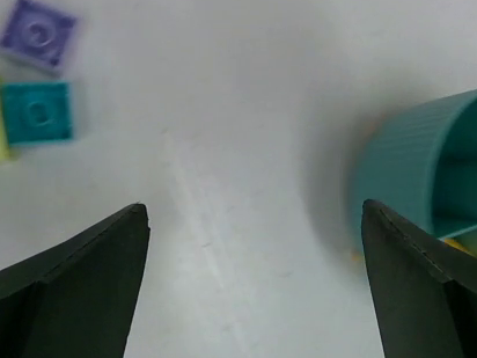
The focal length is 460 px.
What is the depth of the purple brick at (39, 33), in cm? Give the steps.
Actual span ≈ 3.3 cm
Endpoints: (27, 64), (50, 7)
Span in pixels = √((50 - 27)² + (64 - 7)²) = 61 px
Depth = focal length × actual span / span in pixels = 460 × 3.3 / 61 = 24.9 cm
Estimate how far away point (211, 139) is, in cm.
29.2
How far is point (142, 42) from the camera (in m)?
0.279
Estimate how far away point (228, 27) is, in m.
0.301
